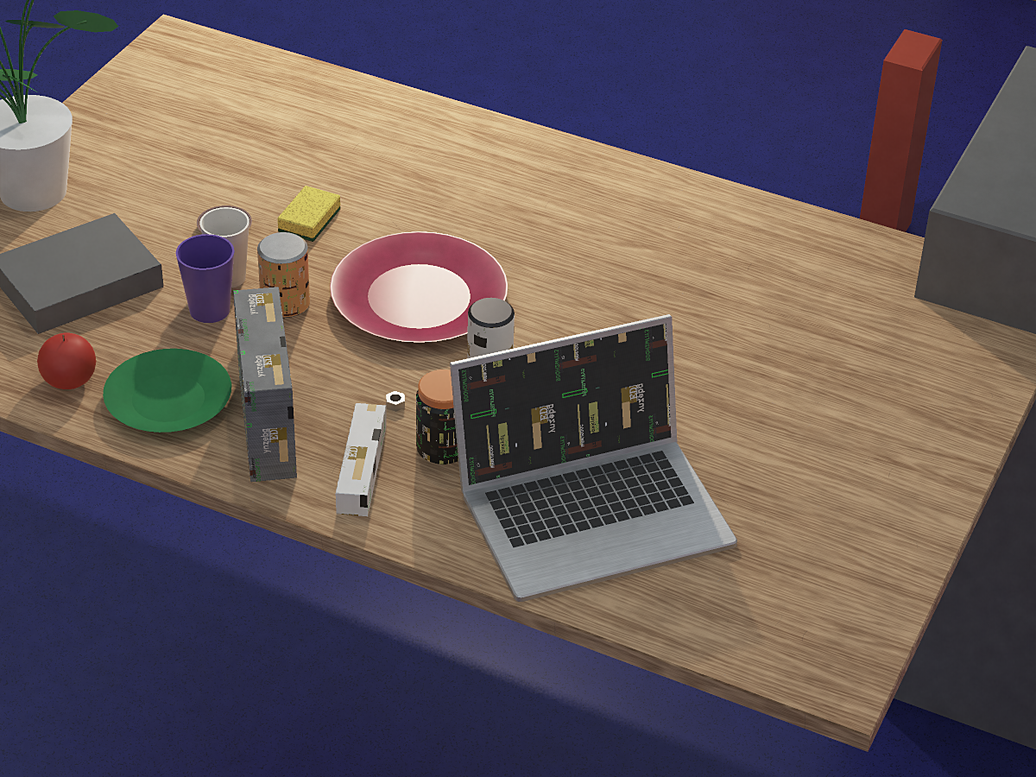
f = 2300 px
depth from camera for the jar located at 436,419
Report lengths in metres.
Answer: Approximately 3.1 meters.
The laptop located at 580,460 closer than the surface at 552,683?
Answer: Yes.
Is the surface at 205,564 nearer the camera than the can located at 286,270, or is it the reverse?
Answer: The can located at 286,270.
How far is the nut located at 395,401 from me, looking through this camera, in metres?
Answer: Approximately 3.3 meters.
Roughly how far is the surface at 198,287 from the surface at 169,491 in the actual scene, in metres?
Answer: Approximately 0.3 meters.
camera distance: the surface at 333,208 less than the surface at 173,500?
Answer: Yes.
Range to the surface at 160,644, in metres?
Answer: Approximately 4.1 meters.
